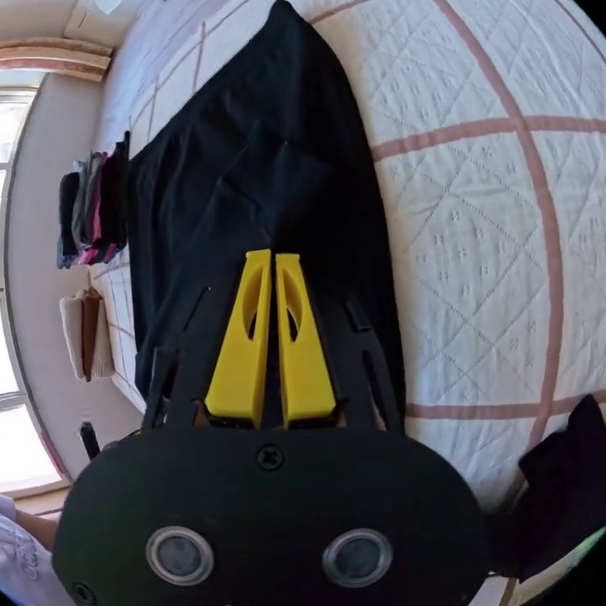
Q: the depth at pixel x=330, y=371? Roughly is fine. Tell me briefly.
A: Approximately 7 cm.
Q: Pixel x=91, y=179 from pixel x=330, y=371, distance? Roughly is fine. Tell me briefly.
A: approx 62 cm
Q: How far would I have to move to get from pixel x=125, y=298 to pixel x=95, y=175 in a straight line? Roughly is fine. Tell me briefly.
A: About 31 cm, straight-line.
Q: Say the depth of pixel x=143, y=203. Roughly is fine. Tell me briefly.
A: Maybe 30 cm.
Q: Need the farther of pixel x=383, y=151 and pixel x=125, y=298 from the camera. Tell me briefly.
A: Pixel x=125, y=298 is further.
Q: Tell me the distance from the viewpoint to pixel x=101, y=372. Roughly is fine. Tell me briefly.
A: About 62 cm.
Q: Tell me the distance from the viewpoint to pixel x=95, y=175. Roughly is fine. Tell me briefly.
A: Around 33 cm.
